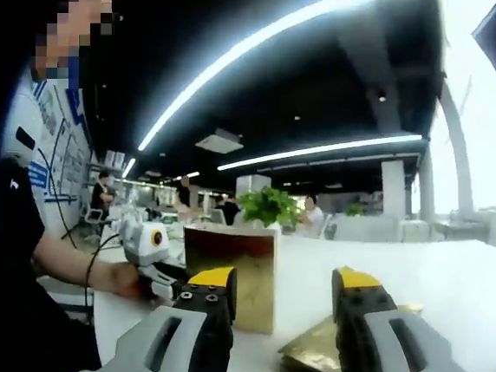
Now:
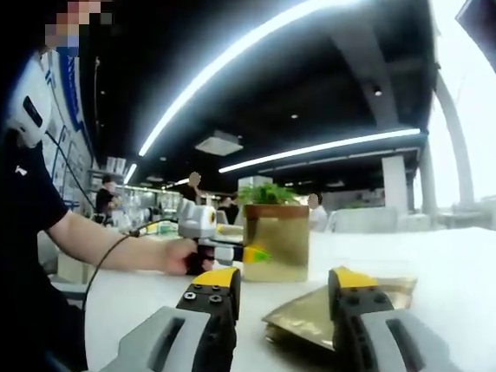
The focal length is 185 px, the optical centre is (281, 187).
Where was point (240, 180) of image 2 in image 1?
[239, 179]
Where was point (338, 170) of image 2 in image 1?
[337, 172]
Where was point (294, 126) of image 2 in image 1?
[296, 127]
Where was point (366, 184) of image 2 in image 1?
[364, 186]
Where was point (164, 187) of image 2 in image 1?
[162, 182]
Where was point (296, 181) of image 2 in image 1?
[295, 181]
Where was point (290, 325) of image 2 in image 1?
[310, 360]
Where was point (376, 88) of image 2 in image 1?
[381, 94]
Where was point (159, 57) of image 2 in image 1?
[163, 53]
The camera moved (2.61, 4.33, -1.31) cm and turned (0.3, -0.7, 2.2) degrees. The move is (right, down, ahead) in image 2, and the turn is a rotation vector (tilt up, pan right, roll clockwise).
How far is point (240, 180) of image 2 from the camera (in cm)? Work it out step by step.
In image 1: (239, 179)
Lens distortion: small
With the camera's turn undone = (239, 179) rotated by (-0.3, 0.7, -2.2) degrees = (241, 182)
Disparity in y = 182 - 180 = 2 px, too small to triangulate
Depth by eye: about 536.1 cm
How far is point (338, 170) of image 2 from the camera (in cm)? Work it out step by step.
In image 1: (337, 172)
Lens distortion: small
With the camera's turn undone = (337, 172) rotated by (-0.3, 0.7, -2.2) degrees = (339, 171)
Disparity in x = 339 - 338 = 1 px, too small to triangulate
Depth by eye: about 527.3 cm
